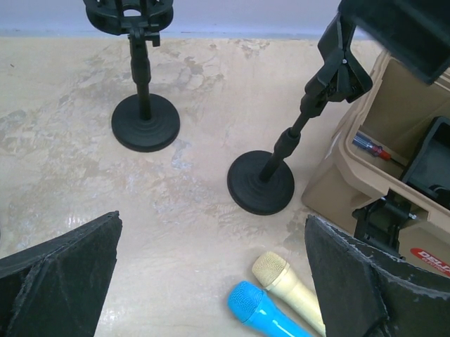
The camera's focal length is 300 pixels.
Input: Figure out whether the blue microphone @ (260,312) lies left or right of the hand.
(A) left
(B) right
Output: (B) right
Input: How far ahead, along the approach direction, is the blue microphone @ (260,312) from the gripper fingers?
(A) 3.5 cm
(B) 1.6 cm
Output: (A) 3.5 cm
Input: The cream microphone @ (285,281) sits on which side of the fingers, left or right?
(A) right
(B) left
Output: (A) right
Input: Approach-axis distance from fingertips to the cream microphone @ (285,281), please.
(A) 11.4 cm
(B) 7.2 cm
Output: (B) 7.2 cm
